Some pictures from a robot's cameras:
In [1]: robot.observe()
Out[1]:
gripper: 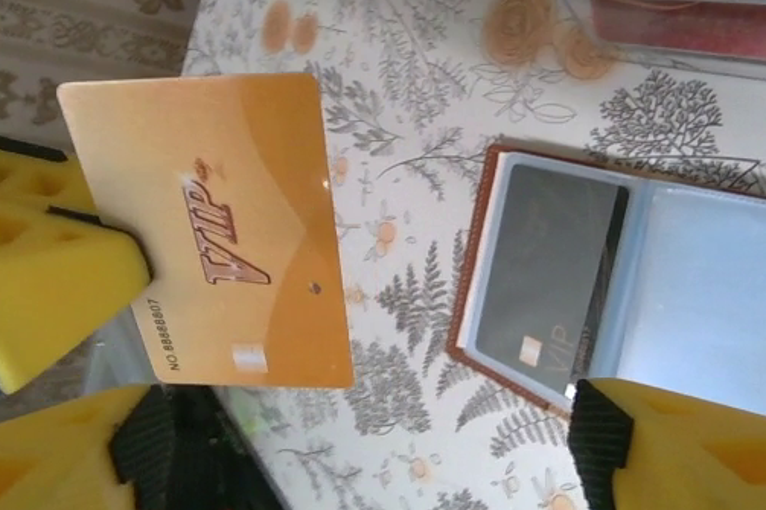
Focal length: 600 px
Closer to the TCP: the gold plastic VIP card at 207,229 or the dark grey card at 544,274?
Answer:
The gold plastic VIP card — that one's closer.
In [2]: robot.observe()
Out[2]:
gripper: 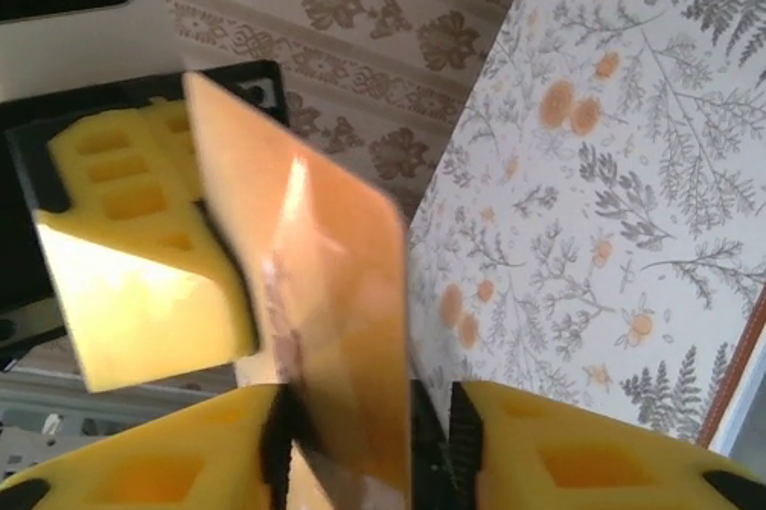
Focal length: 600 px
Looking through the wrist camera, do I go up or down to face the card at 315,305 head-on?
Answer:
Should be up.
